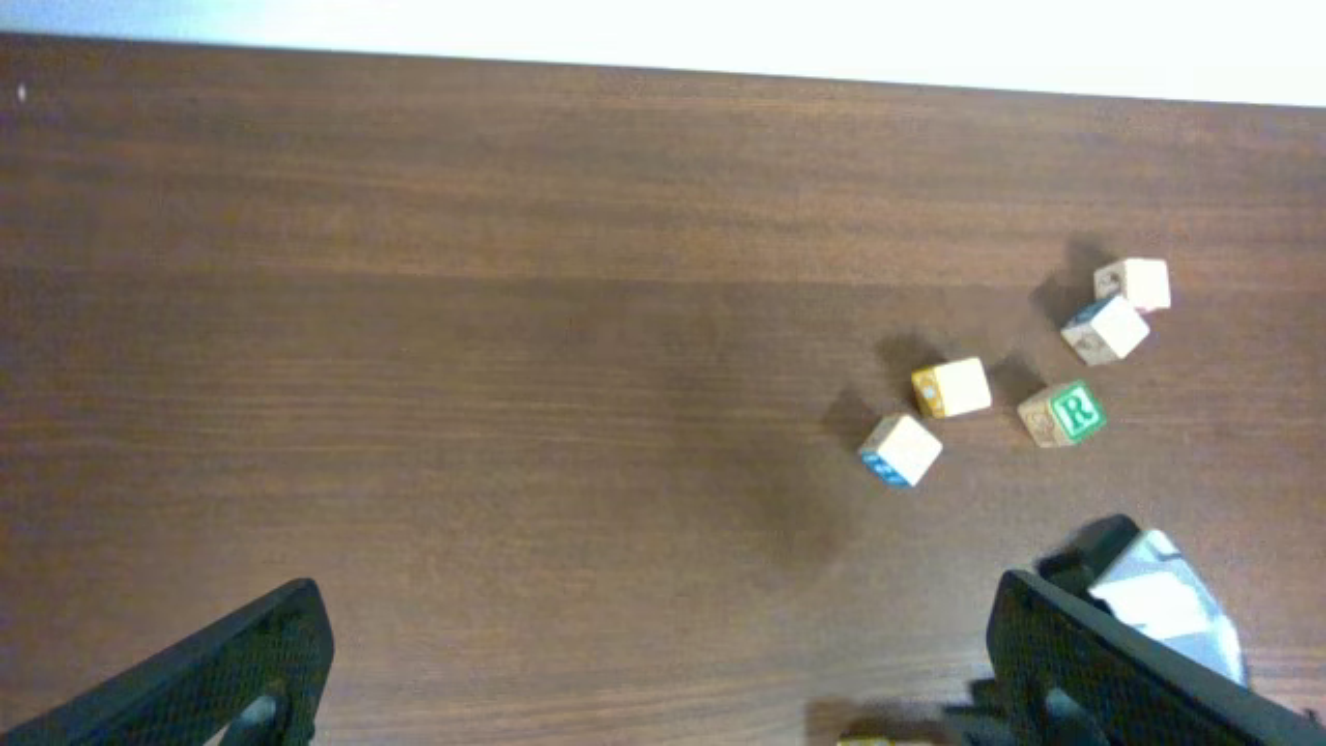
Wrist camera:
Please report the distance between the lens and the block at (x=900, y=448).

39.6 centimeters

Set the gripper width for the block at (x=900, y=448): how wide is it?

3.7 centimeters

